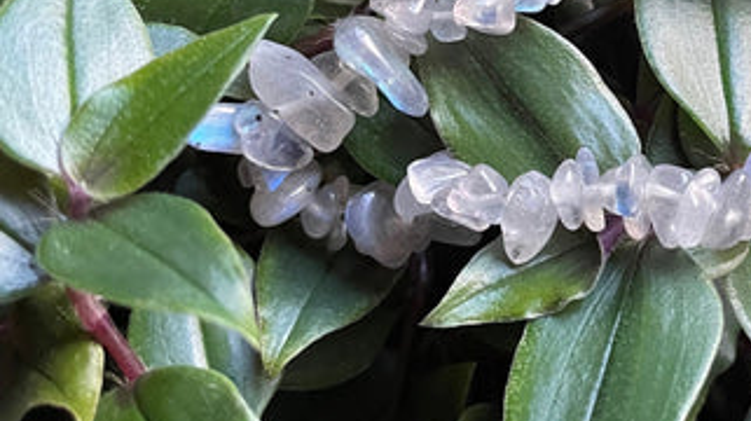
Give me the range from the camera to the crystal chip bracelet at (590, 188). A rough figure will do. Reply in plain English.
From the viewpoint of this photo, the crystal chip bracelet at (590, 188) is 18 cm away.
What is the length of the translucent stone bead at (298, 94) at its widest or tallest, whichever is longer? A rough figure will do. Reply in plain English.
Physically, the translucent stone bead at (298, 94) is about 1 cm in length.
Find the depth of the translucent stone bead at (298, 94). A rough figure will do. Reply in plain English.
The z-distance from the camera to the translucent stone bead at (298, 94) is 18 cm.
